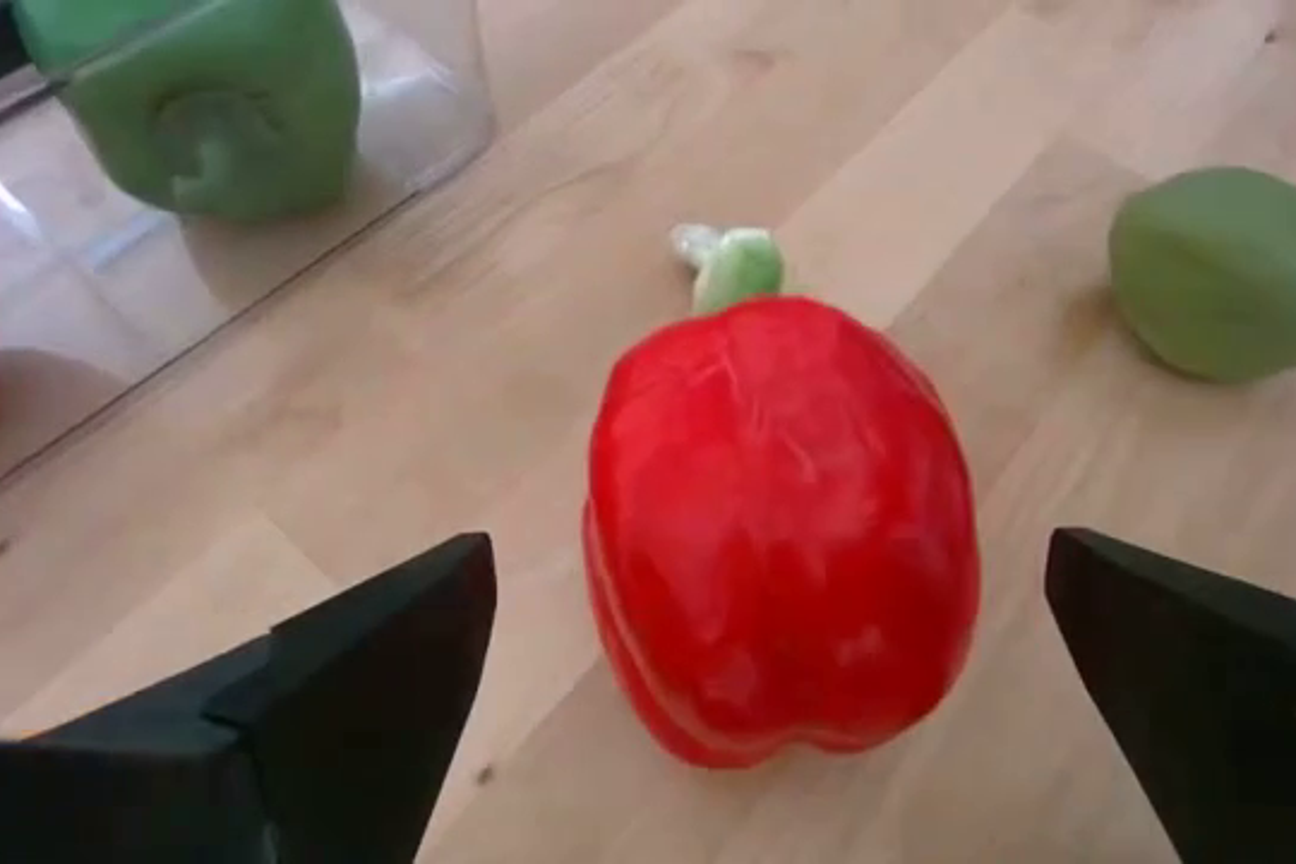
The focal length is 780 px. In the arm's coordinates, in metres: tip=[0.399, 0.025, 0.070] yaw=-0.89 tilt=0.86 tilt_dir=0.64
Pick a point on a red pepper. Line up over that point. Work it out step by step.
Red pepper: pixel (781, 536)
Going straight down, the gripper lands at: (759, 596)
Gap right in the picture ≈ 0.003 m
Gap up in the picture ≈ 0.009 m
Picture right, in the arm's axes = (cos(yaw), sin(yaw)) = (cos(-0.89), sin(-0.89)) = (0.629, -0.777)
Picture up, in the arm's axes = (-sin(yaw), cos(yaw)) = (0.777, 0.629)
Move = gap right * picture right + gap up * picture up = 0.003 * (0.629, -0.777) + 0.009 * (0.777, 0.629) = (0.009, 0.003) m
New position = tip + move = (0.399, 0.025) + (0.009, 0.003) = (0.408, 0.028) m
Length of the move = sqrt(0.009^2 + 0.003^2) = 0.009 m
Lined up to begin with (within 0.02 m)? 0.009 < 0.02, so yes
